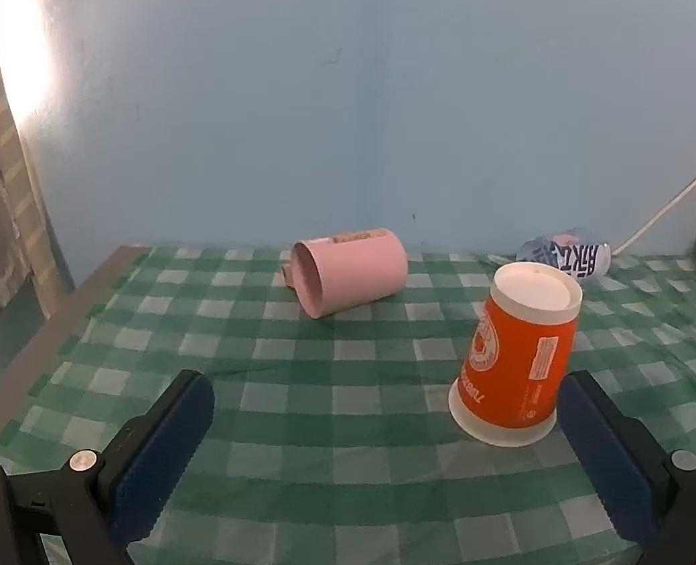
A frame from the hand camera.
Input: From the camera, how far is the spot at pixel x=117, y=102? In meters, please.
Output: 0.430 m
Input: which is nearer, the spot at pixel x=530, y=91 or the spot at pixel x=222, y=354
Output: the spot at pixel x=222, y=354
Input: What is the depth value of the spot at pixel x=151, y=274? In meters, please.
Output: 0.458 m
